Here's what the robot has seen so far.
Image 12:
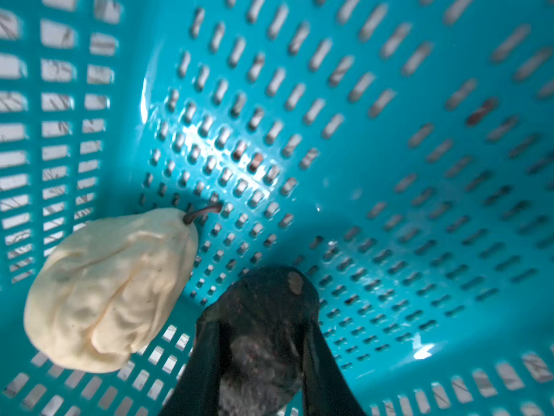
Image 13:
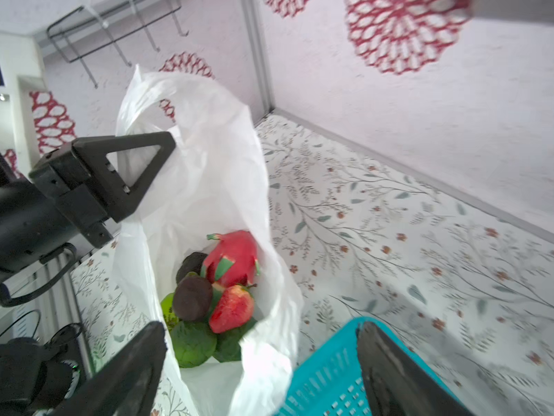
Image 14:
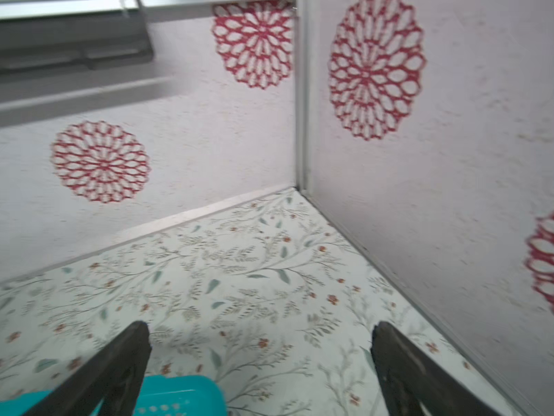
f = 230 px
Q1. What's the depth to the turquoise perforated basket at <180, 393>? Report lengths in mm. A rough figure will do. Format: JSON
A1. {"value_mm": 210}

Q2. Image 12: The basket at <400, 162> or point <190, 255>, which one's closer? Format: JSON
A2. {"value": "basket at <400, 162>"}

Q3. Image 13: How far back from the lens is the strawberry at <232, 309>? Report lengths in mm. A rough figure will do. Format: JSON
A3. {"value_mm": 336}

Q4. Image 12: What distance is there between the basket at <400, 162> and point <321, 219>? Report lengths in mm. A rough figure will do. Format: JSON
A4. {"value_mm": 39}

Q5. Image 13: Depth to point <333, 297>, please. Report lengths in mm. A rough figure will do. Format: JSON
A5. {"value_mm": 420}

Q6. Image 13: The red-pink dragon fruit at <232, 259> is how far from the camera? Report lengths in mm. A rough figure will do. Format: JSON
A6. {"value_mm": 388}

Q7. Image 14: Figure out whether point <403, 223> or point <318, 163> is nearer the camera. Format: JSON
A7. {"value": "point <403, 223>"}

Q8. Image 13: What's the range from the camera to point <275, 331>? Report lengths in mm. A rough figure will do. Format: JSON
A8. {"value_mm": 200}

